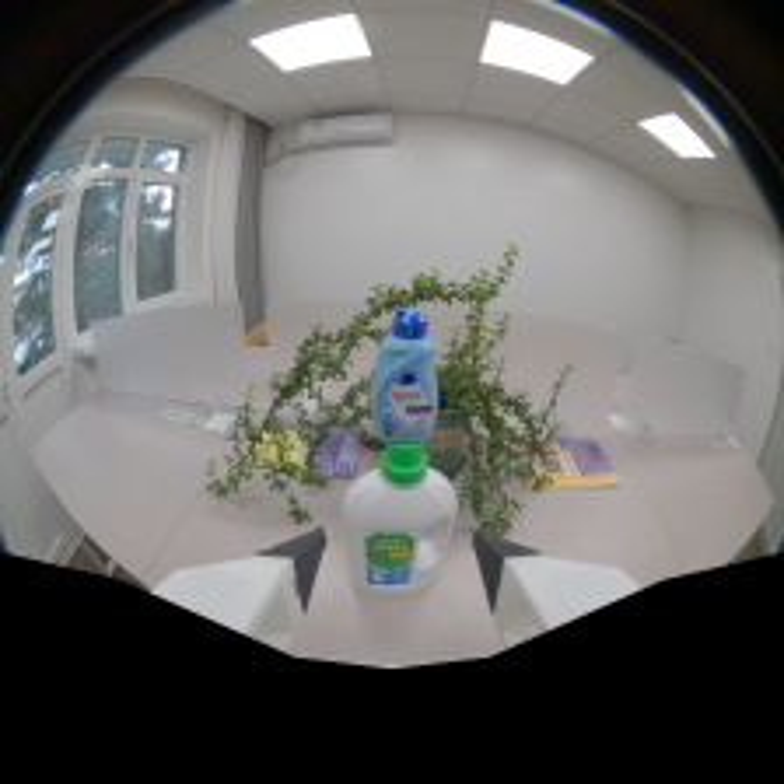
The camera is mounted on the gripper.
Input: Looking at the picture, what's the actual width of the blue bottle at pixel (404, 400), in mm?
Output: ~44 millimeters
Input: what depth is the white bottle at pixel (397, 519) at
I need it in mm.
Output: ~280 millimeters
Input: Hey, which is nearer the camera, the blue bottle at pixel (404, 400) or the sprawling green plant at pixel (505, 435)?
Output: The blue bottle
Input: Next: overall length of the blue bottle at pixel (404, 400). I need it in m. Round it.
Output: ~0.11 meters
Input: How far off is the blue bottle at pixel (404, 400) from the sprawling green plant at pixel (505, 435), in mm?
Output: ~368 millimeters
